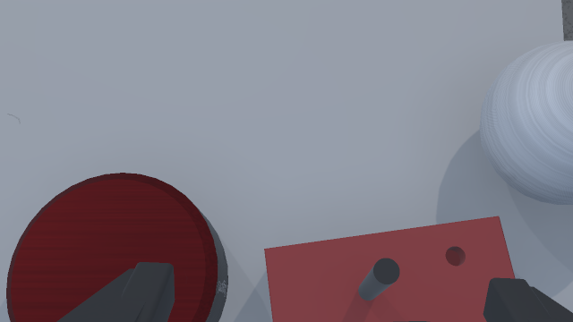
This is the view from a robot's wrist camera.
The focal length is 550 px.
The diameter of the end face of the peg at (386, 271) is 0.7 cm.
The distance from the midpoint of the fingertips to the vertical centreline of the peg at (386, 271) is 1.8 cm.
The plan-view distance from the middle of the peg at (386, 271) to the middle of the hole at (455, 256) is 3.6 cm.
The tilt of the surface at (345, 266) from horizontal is 0 deg.
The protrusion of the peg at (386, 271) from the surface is 5.9 cm.
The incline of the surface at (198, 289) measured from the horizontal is 1 deg.
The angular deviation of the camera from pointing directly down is 19 deg.
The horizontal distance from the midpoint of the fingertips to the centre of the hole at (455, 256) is 5.4 cm.
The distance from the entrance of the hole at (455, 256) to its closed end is 0.9 cm.
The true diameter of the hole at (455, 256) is 0.7 cm.
